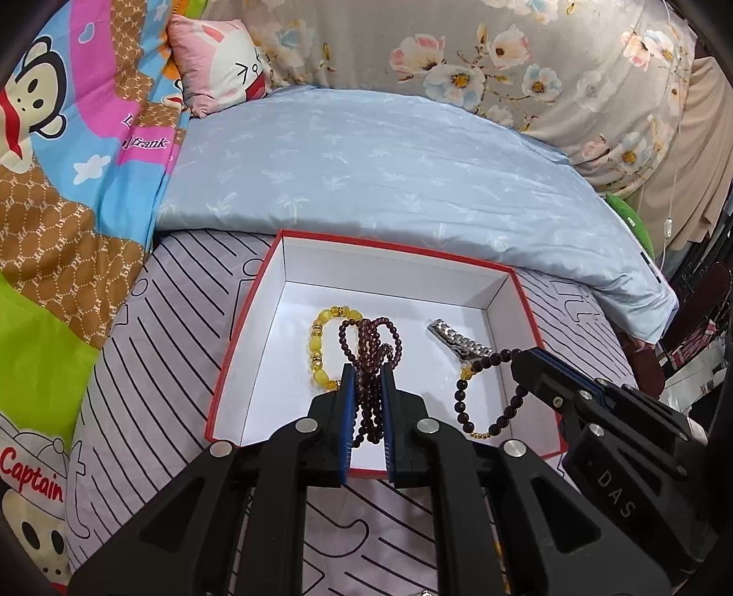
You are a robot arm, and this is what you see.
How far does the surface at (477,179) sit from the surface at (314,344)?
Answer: 43.4 cm.
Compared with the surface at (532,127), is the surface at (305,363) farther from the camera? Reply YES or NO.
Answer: NO.
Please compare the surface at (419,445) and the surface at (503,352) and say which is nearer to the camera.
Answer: The surface at (419,445).
